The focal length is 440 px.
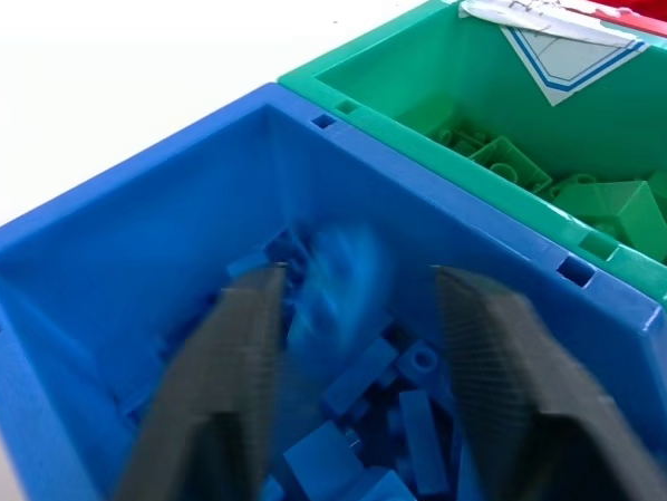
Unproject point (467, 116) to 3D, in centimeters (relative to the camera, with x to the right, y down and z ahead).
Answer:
(7.9, -7.9, 25.9)

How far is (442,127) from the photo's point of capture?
0.253 meters

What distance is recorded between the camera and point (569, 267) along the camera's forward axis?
11.1cm

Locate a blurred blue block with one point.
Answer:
(340, 275)

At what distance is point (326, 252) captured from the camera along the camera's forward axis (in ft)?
0.570

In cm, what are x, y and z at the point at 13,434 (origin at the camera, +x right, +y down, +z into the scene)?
(-6.9, 4.0, 9.3)

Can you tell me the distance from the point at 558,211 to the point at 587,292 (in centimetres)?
2.8

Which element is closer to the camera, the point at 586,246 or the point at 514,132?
the point at 586,246

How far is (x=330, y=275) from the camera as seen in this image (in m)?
0.167

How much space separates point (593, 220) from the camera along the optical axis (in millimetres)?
182

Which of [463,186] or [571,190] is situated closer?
[463,186]

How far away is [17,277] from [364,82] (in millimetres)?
152

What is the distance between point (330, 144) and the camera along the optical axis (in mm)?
148

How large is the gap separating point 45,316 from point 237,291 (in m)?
0.084

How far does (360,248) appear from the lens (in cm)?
16.2

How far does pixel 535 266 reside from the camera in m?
0.111

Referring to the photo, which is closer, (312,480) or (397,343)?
(312,480)

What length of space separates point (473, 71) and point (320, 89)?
0.118 meters
